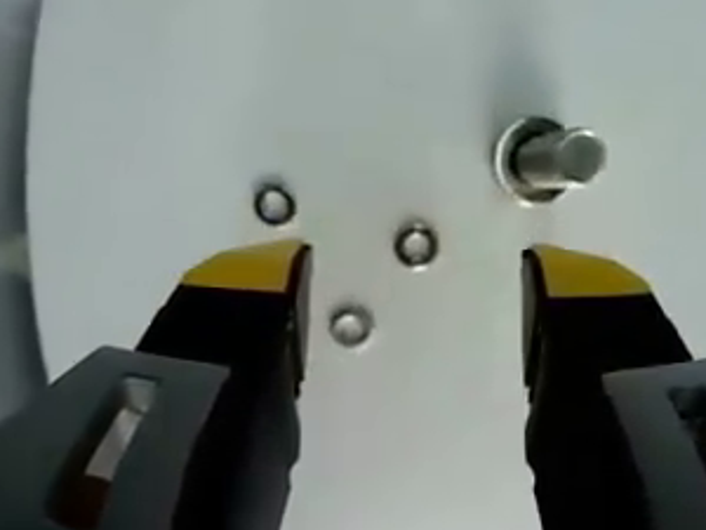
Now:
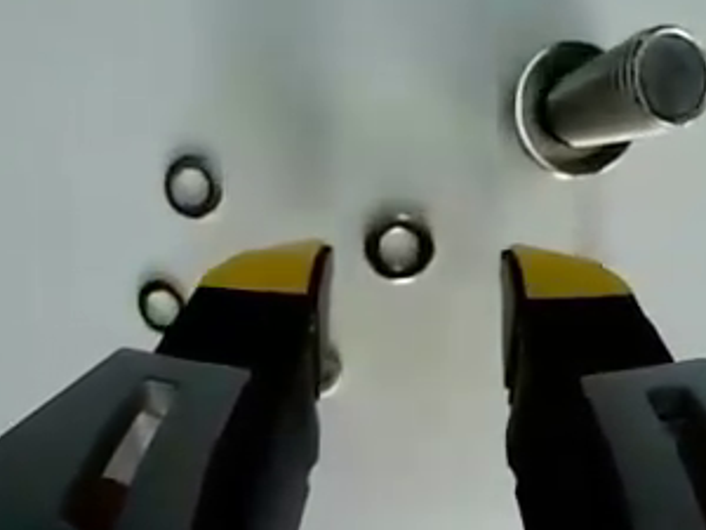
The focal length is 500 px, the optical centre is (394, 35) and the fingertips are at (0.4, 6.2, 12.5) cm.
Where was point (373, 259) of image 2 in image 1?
[399, 254]
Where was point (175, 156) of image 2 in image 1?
[260, 184]
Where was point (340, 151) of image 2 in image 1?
[374, 177]
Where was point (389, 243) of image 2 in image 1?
[411, 242]
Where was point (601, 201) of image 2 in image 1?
[552, 226]
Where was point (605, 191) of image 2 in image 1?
[555, 219]
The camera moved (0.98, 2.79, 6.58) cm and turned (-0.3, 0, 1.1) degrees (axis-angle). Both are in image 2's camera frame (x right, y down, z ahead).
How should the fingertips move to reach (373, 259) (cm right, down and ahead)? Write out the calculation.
Same point in image 1: (399, 254)
Lens distortion: too large to triangulate
Estimated depth ~ 13.2 cm
Right of the camera ~ -0.6 cm
Down from the camera ~ 6.4 cm
Offset = (right, down, depth) - fingertips = (-0.6, 6.4, 13.2) - (0.4, 6.2, 12.5) = (-1.0, 0.2, 0.7) cm
Would closing now pinch that exact spot? maybe
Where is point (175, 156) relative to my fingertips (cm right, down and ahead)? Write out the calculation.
Same point in image 1: (260, 184)
Lens distortion: too large to triangulate
Estimated depth ~ 14.0 cm
Right of the camera ~ -6.7 cm
Down from the camera ~ 3.7 cm
Offset = (right, down, depth) - fingertips = (-6.7, 3.7, 14.0) - (0.4, 6.2, 12.5) = (-7.1, -2.5, 1.5) cm
Would closing now pinch that exact spot? no
